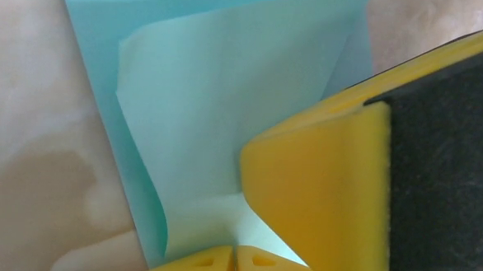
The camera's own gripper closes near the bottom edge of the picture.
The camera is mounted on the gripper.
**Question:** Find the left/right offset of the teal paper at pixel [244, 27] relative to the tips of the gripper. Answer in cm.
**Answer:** 0.3 centimeters right or so.

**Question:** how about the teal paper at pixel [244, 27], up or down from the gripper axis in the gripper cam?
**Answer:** The gripper should go up.

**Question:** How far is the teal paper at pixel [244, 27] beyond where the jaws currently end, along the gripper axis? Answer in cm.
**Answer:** 2.1 centimeters or so.

